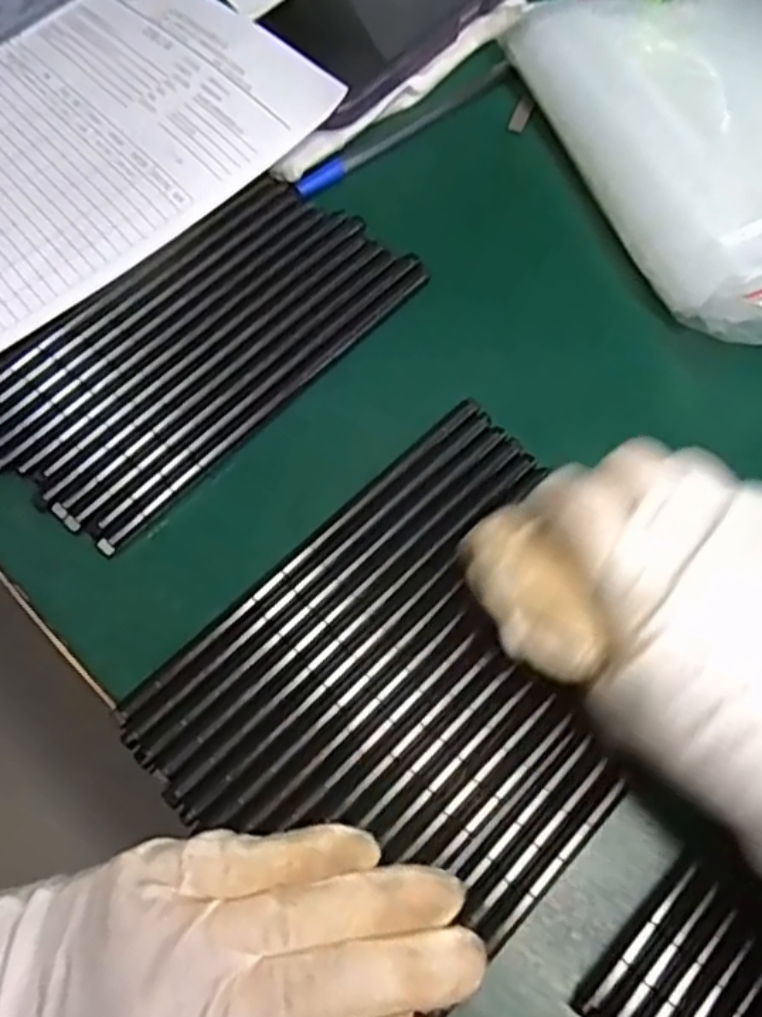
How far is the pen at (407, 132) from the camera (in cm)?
38.1
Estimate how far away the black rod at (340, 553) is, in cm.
29.3
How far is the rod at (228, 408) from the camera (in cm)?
32.4
